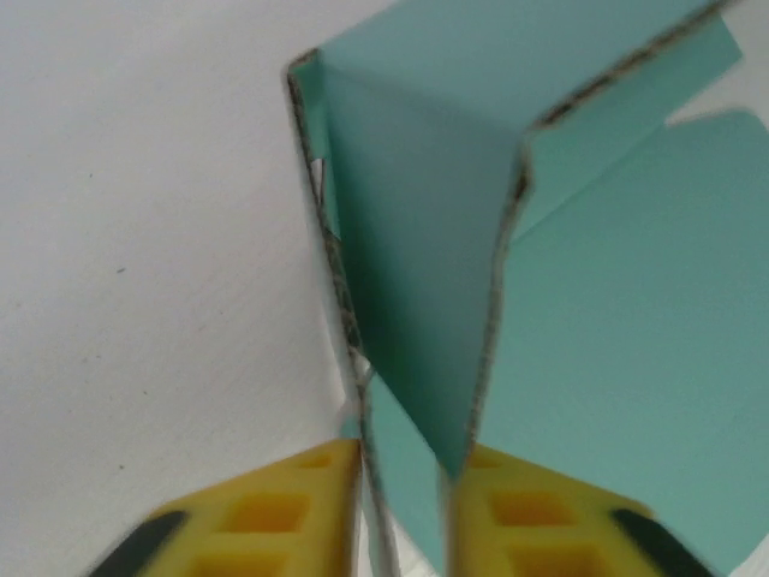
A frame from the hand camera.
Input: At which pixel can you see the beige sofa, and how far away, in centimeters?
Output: Not in the image.
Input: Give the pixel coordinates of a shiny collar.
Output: No shiny collar in this image.
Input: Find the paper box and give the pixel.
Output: [601, 301]
